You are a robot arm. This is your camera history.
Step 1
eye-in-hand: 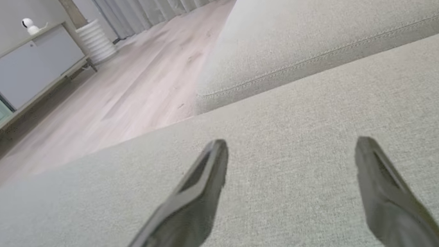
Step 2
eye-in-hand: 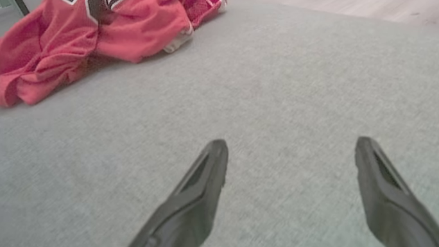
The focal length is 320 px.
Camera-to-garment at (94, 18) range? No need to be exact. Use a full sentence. In camera coordinates, the garment at (94, 18) has a depth of 0.4 metres.
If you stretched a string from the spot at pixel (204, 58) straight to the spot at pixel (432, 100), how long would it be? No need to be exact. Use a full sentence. In the real scene, the spot at pixel (204, 58) and the spot at pixel (432, 100) are separated by 0.2 metres, point to point.
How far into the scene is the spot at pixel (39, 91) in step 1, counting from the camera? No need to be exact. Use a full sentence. The spot at pixel (39, 91) in step 1 sits 2.5 metres from the camera.
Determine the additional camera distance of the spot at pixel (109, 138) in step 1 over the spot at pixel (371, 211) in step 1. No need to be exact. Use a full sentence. Depth-wise, the spot at pixel (109, 138) in step 1 exceeds the spot at pixel (371, 211) in step 1 by 1.5 metres.
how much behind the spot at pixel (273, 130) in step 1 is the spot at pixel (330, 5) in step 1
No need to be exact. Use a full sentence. Measured from the camera, the spot at pixel (330, 5) in step 1 sits behind the spot at pixel (273, 130) in step 1 by 0.3 metres.
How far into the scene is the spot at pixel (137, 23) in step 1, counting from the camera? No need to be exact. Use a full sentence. From the lens, the spot at pixel (137, 23) in step 1 is about 3.9 metres away.
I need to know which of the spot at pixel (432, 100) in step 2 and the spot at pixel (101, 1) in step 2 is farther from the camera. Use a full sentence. For the spot at pixel (432, 100) in step 2 versus the spot at pixel (101, 1) in step 2, the deeper object is the spot at pixel (101, 1) in step 2.
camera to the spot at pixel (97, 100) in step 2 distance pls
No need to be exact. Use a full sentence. The depth of the spot at pixel (97, 100) in step 2 is 0.3 metres.
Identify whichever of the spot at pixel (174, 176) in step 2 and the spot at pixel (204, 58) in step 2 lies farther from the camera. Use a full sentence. In terms of distance to the camera, between the spot at pixel (174, 176) in step 2 and the spot at pixel (204, 58) in step 2 the larger belongs to the spot at pixel (204, 58) in step 2.
